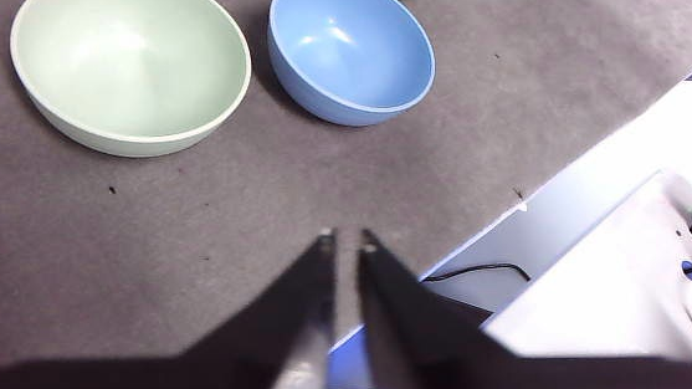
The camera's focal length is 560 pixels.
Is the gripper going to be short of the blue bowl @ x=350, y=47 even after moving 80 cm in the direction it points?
No.
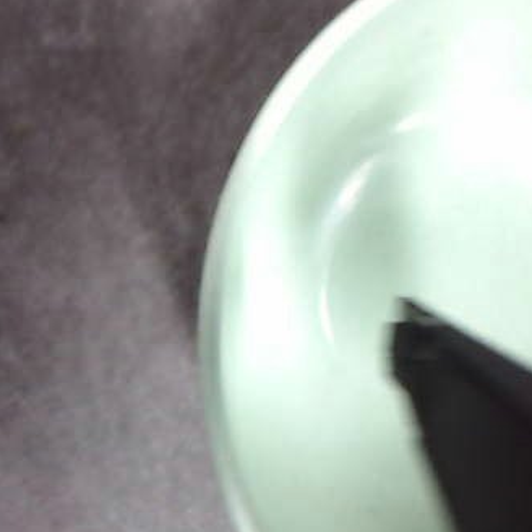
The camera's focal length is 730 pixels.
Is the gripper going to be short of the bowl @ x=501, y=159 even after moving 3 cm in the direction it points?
Yes.
